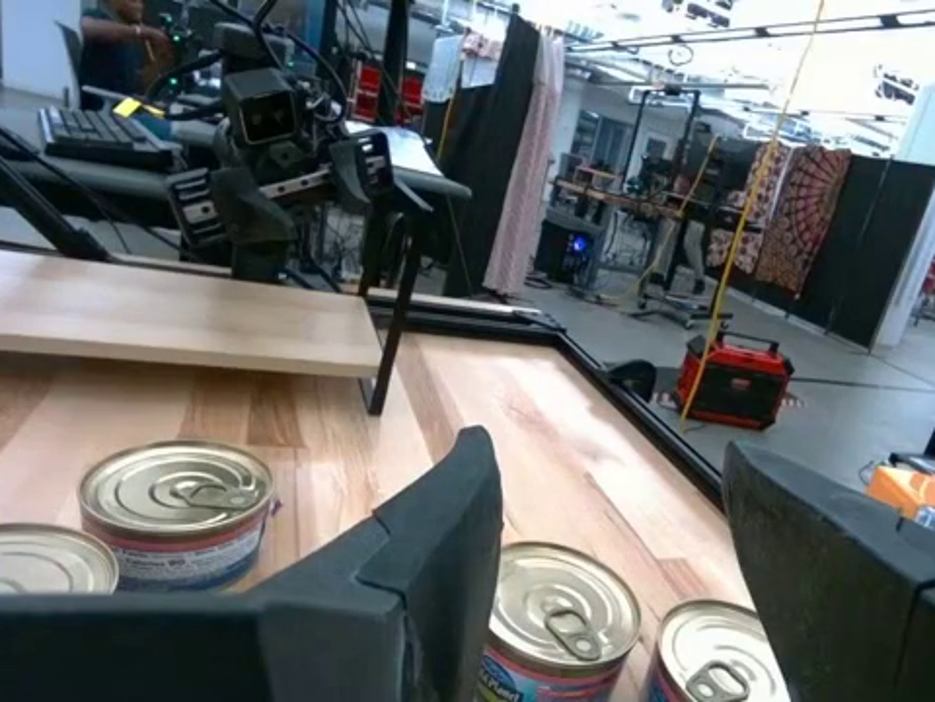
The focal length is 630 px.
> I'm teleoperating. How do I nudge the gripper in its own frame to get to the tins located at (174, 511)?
left 19.5 centimetres, down 12.0 centimetres and forward 16.0 centimetres
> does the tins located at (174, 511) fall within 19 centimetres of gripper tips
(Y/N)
N
